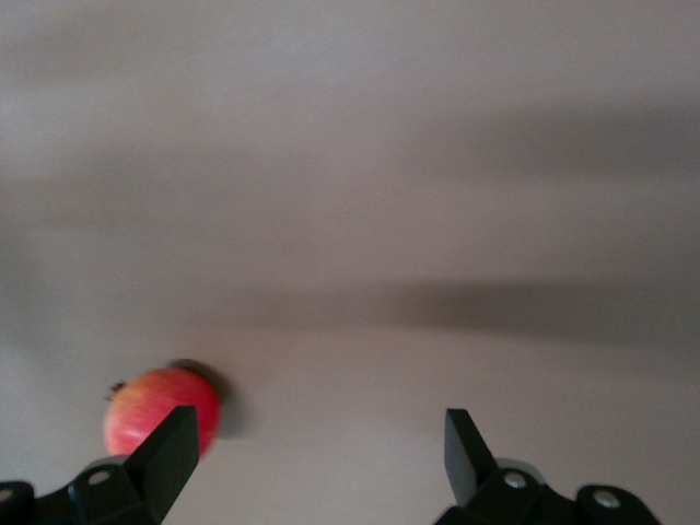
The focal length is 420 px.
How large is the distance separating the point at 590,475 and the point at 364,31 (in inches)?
12.02

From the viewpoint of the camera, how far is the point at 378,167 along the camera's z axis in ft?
0.784

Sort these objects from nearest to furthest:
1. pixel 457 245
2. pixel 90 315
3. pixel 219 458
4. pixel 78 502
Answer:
pixel 78 502
pixel 457 245
pixel 90 315
pixel 219 458

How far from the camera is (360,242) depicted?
0.851 ft

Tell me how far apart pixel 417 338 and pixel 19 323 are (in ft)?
1.203

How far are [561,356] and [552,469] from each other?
0.091m

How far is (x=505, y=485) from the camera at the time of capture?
10.2 centimetres

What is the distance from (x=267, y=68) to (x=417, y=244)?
0.131m

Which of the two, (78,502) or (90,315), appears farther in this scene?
(90,315)

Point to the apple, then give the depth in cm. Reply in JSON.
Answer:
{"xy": [153, 407], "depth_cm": 29.3}

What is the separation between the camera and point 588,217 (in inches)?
8.56

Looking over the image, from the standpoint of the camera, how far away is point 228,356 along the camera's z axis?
327 mm

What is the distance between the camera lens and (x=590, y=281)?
230 millimetres

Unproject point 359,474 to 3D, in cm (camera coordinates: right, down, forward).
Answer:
(0.5, 16.8, 33.7)

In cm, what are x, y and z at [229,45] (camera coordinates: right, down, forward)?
(-7.0, -12.3, 23.6)

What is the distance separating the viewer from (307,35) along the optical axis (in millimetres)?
222

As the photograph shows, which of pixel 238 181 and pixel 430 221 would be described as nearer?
pixel 430 221

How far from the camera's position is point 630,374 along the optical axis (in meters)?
0.243
